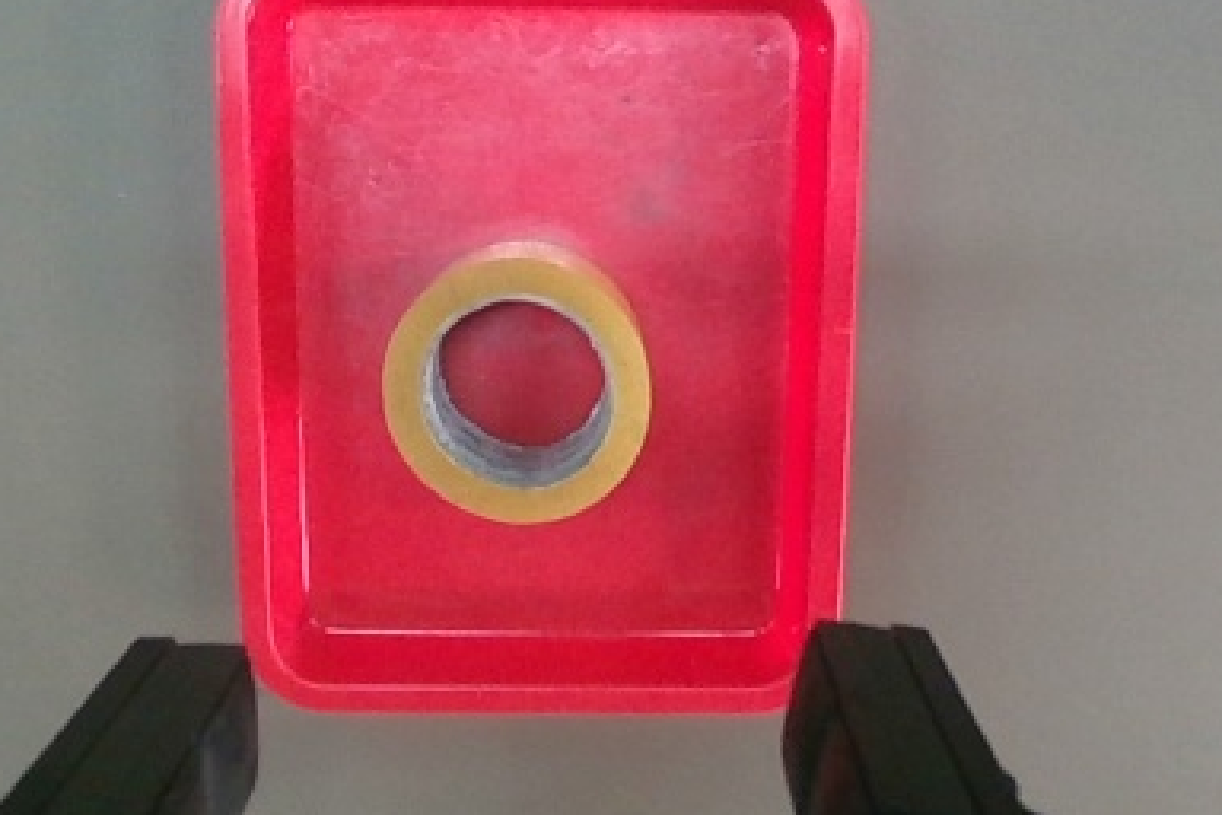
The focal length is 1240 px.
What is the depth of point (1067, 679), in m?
0.578
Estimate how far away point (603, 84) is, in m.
0.530
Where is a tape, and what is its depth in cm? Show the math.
Location: (507, 482)
Edge pixels: (425, 483), (616, 291)
Size in pixels = √((616 − 425)² + (483 − 291)²) = 271 px
Actual size ≈ 11.3 cm
Depth = focal length × actual size / size in pixels = 1240 × 11.3 / 271 = 51.7 cm
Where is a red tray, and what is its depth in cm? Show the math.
Location: (612, 135)
Edge pixels: (230, 327), (851, 327)
Size in pixels = 851 − 230 = 621 px
Actual size ≈ 26.3 cm
Depth = focal length × actual size / size in pixels = 1240 × 26.3 / 621 = 52.5 cm
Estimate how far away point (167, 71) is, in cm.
52.9
